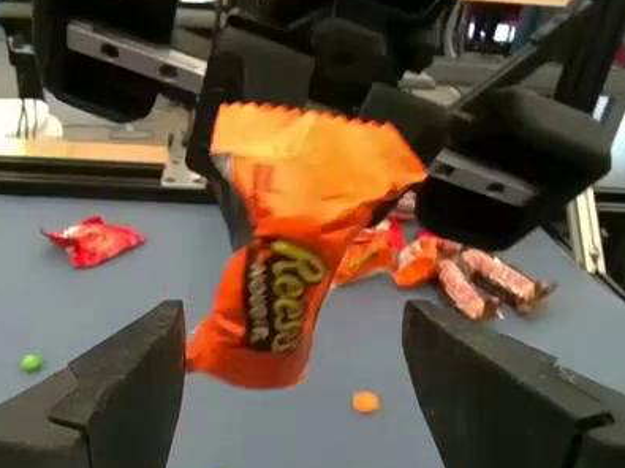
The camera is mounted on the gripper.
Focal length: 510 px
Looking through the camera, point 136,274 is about 441 millimeters away.
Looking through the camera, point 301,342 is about 101 millimeters away.
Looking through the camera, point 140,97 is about 175 millimeters away.
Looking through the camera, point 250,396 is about 340 millimeters away.
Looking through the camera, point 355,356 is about 389 millimeters away.
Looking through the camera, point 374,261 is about 486 millimeters away.
